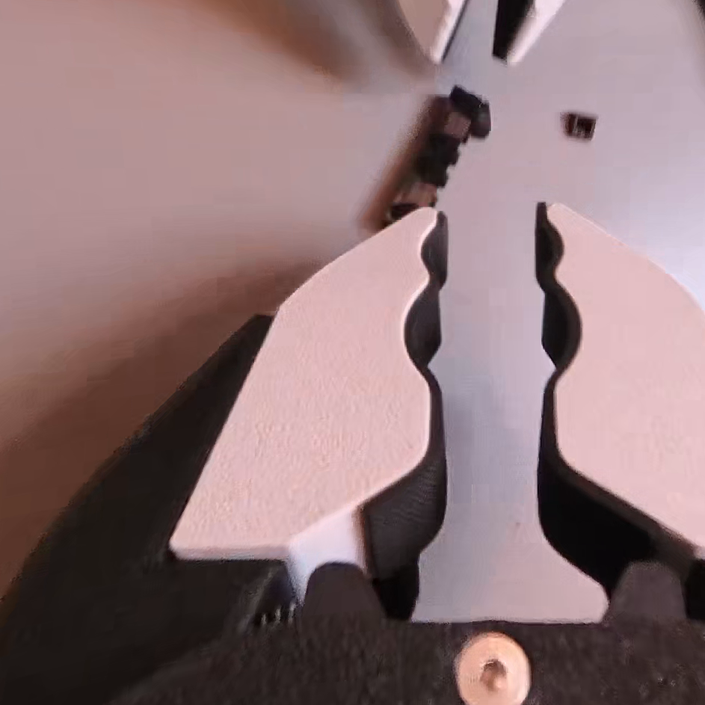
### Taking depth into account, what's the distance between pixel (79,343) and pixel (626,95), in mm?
177 mm

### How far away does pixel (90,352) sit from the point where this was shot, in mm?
169 mm

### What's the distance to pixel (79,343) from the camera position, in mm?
169 mm

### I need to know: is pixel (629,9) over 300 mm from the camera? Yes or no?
no

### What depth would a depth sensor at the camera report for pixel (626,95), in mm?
179 mm

